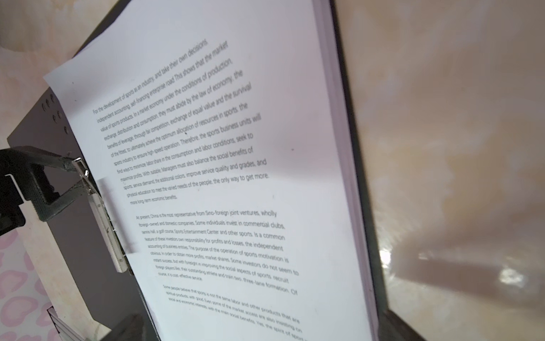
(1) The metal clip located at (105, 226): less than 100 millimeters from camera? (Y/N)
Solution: N.
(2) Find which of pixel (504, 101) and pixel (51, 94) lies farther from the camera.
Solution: Pixel (51, 94) sits farther back.
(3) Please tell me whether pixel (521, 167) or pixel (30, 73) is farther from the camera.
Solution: I'd go with pixel (30, 73).
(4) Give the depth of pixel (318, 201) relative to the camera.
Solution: That's 112 millimeters.
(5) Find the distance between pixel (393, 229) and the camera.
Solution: Roughly 103 millimeters.
